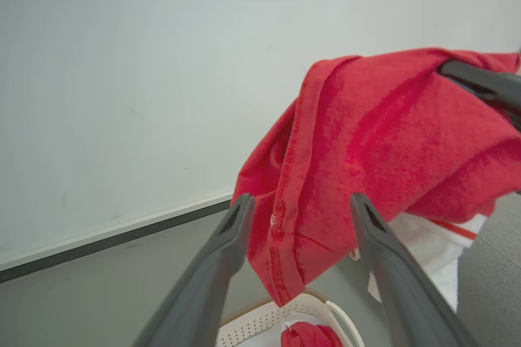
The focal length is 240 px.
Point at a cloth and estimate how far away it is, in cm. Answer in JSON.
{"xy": [303, 335], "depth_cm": 42.2}
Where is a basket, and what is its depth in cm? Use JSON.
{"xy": [258, 318], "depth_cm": 46.3}
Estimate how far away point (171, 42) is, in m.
0.481
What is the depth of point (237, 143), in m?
0.703
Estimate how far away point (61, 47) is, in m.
0.397
